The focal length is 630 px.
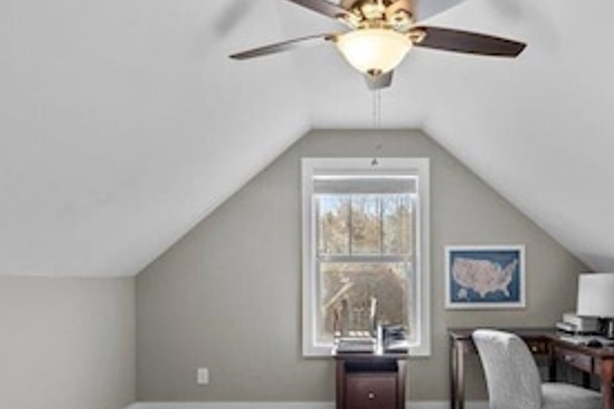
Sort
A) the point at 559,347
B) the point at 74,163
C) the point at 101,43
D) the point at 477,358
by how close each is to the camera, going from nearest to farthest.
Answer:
the point at 101,43 < the point at 74,163 < the point at 559,347 < the point at 477,358

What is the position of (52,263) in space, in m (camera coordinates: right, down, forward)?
(-1.47, 0.37, 3.82)

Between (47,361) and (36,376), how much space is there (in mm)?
147

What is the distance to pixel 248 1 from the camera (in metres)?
2.93

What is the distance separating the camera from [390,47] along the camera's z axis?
247cm

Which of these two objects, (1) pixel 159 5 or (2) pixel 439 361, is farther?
(2) pixel 439 361

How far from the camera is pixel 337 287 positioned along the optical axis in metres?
5.29

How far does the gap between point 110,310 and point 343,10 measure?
328 cm

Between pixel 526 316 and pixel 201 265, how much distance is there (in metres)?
2.74

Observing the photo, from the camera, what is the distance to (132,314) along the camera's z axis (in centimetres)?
526

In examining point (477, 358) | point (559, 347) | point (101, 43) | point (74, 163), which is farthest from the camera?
point (477, 358)

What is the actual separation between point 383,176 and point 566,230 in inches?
61.2

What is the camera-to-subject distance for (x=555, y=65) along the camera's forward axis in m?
2.86

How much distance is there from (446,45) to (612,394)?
2.17m

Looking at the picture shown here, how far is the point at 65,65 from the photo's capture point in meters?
2.37

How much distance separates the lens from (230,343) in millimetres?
5179

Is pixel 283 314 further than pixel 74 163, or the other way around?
pixel 283 314

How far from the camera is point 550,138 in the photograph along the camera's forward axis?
3.49m

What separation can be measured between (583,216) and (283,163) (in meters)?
2.45

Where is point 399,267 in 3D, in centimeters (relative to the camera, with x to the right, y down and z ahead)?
(80, 56, 527)

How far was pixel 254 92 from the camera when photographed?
379 centimetres

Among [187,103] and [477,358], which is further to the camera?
[477,358]

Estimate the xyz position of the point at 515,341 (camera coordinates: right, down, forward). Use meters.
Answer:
(1.26, 0.82, 3.58)
